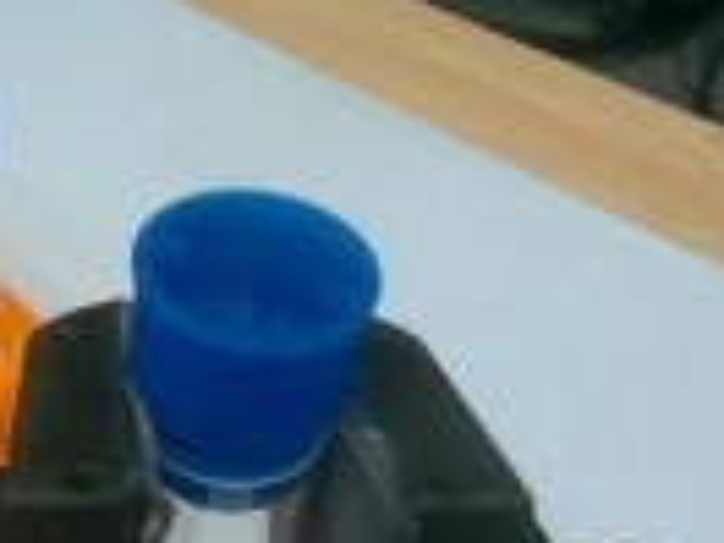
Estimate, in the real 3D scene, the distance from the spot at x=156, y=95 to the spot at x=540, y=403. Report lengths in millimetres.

200mm

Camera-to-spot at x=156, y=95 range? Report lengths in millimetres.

462mm

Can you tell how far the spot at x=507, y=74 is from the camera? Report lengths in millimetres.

520mm

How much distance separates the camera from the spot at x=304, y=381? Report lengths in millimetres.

70mm

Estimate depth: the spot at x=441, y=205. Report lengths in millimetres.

417mm

